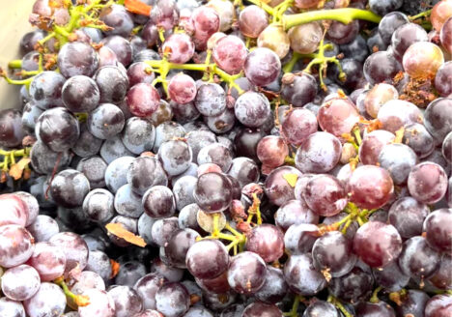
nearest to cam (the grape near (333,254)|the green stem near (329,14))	the grape
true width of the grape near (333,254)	1.5 cm
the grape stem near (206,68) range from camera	36.0 cm
